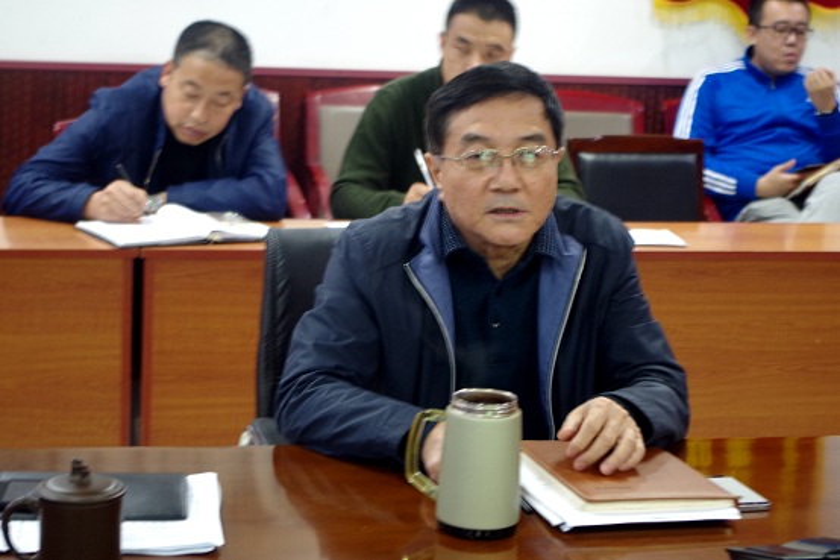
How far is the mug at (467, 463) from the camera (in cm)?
212.1
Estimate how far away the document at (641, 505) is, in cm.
227.1
